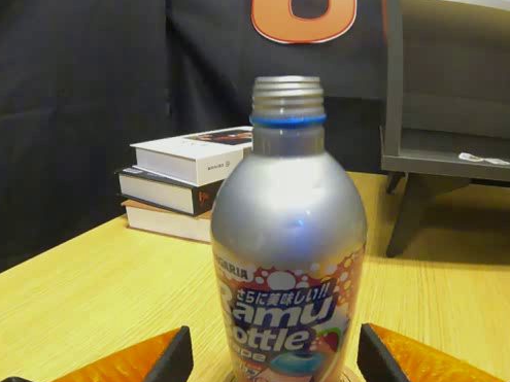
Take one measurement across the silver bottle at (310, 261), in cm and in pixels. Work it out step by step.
Real size: about 5.9 cm
Edge pixels: (213, 261), (363, 261)
Size in the image = 363 - 213 = 150 px
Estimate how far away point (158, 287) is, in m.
0.31
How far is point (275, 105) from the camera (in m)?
0.11
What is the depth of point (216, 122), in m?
0.87
